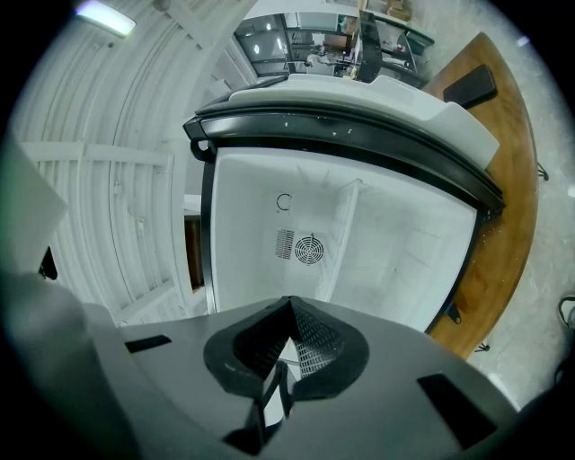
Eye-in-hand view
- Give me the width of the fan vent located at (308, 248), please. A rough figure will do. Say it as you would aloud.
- Eight centimetres
